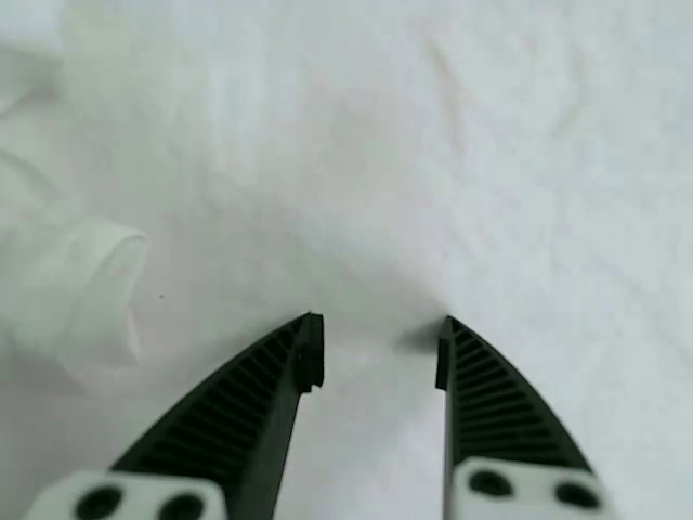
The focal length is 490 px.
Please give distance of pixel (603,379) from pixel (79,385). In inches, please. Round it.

6 inches

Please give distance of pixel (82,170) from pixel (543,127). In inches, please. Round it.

5 inches

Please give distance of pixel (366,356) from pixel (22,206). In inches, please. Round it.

4 inches

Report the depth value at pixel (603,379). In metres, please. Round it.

0.15 metres

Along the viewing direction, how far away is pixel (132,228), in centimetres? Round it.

14 centimetres

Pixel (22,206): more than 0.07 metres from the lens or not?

yes

